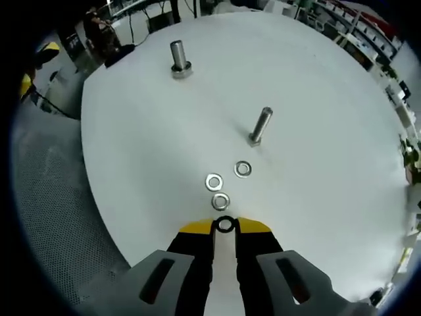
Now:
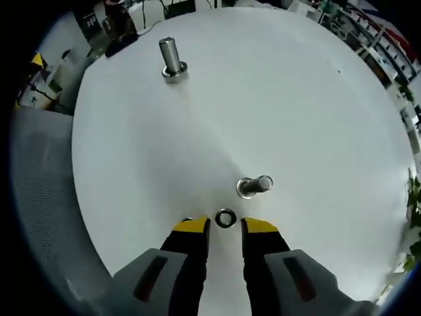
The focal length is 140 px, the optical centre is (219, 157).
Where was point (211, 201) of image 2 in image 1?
[229, 158]
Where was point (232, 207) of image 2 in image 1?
[247, 160]
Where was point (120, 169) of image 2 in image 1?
[142, 148]
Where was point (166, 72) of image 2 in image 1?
[175, 68]
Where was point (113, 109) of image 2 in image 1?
[127, 104]
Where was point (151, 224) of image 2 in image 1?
[177, 189]
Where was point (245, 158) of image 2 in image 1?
[249, 123]
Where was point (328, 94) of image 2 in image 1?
[307, 76]
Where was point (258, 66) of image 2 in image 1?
[247, 61]
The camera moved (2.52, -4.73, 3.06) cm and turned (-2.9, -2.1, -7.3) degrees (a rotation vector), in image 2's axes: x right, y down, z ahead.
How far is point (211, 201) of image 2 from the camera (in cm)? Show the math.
Same point in image 1: (229, 158)
Lens distortion: small
Without the rotation = (229, 158) rotated by (2.9, 2.1, 7.3) degrees = (234, 153)
Disparity in y = 153 - 201 = -48 px
Pixels from centre = 153 - 157 = -4 px
Depth = (focal length × move down - pixels from centre × move ahead) / disparity = (140 × (-4.73) - (-4) × 3.06) / (-48) = (-662.2 - (-12.24)) / (-48) = -649.96 / (-48) = 13.5 cm
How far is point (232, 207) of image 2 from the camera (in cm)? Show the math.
Same point in image 1: (247, 160)
Lens distortion: small
Without the rotation = (247, 160) rotated by (2.9, 2.1, 7.3) degrees = (252, 157)
Disparity in y = 157 - 207 = -50 px
Pixels from centre = 157 - 157 = 0 px
Depth = (focal length × move down - pixels from centre × move ahead) / disparity = (140 × (-4.73) - 0 × 3.06) / (-50) = (-662.2 - 0) / (-50) = -662.2 / (-50) = 13.2 cm
